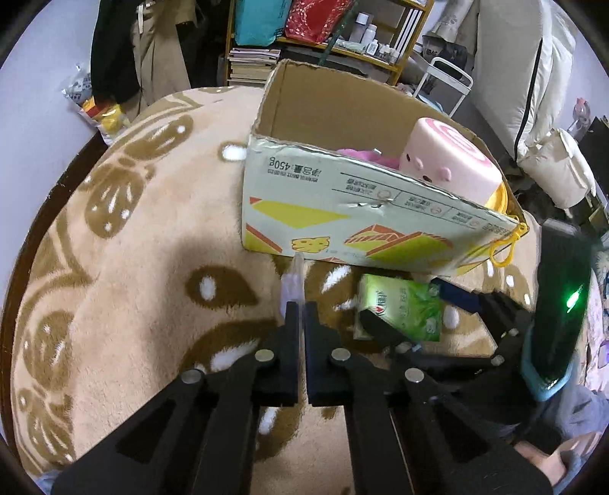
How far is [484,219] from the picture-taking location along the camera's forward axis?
0.13 m

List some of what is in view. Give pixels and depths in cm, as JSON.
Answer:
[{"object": "box", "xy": [341, 205], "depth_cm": 13.0}, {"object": "pink plush", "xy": [448, 163], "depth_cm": 11.7}]

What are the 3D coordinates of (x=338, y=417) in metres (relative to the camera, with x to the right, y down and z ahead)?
(0.030, 0.136, 0.152)

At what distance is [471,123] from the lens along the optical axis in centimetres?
97.3

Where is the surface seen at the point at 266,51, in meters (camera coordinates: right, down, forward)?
(-0.129, -0.733, 0.641)

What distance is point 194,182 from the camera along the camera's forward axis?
0.706ft

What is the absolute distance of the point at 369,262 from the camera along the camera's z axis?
7.76 inches

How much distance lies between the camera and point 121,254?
0.548 feet

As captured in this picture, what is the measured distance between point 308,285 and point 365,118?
0.18 meters

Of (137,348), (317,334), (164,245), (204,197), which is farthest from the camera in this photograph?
(204,197)

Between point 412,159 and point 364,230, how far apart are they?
0.207 ft

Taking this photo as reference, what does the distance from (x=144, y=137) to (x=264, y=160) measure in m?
0.26

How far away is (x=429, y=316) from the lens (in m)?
0.17

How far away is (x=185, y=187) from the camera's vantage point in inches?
8.31

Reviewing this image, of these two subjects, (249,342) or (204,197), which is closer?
(249,342)

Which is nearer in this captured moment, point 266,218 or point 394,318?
point 266,218

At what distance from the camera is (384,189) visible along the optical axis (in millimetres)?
115

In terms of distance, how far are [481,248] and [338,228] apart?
141 millimetres
